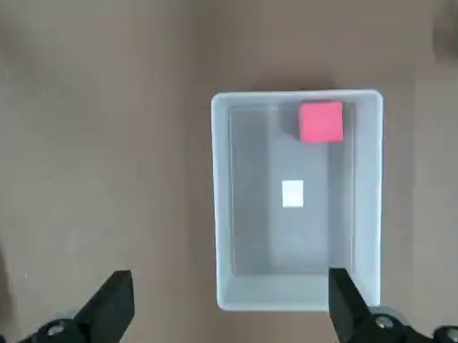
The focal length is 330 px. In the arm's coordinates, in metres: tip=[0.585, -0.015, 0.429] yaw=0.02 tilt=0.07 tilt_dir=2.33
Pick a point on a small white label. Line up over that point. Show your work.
Small white label: at (291, 187)
Spot straight below the gripper: (259, 170)
Error right in the image: about 0.054 m
Error up in the image: about -0.030 m
Image right, in the arm's axes = (cos(yaw), sin(yaw)) = (cos(0.02), sin(0.02)) = (1.000, 0.020)
Image up, in the arm's axes = (-sin(yaw), cos(yaw)) = (-0.020, 1.000)
Move = error right * image right + error up * image up = 0.054 * (1.000, 0.020) + (-0.030) * (-0.020, 1.000) = (0.055, -0.029) m
Target = tip + move = (0.585, -0.015) + (0.055, -0.029) = (0.640, -0.044) m
Length of the move = sqrt(0.055^2 + (-0.029)^2) = 0.062 m
Lined up already (within 0.02 m)? 0.062 >= 0.02, so no
